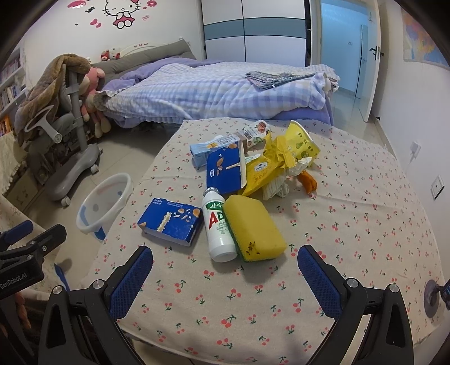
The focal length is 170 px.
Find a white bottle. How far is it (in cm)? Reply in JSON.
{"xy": [222, 247], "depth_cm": 19.9}
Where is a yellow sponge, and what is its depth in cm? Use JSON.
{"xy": [258, 238], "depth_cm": 18.5}
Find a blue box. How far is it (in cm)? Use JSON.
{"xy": [174, 222], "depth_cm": 24.0}
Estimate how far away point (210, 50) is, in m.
2.069
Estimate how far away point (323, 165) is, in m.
0.349
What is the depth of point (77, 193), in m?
0.833
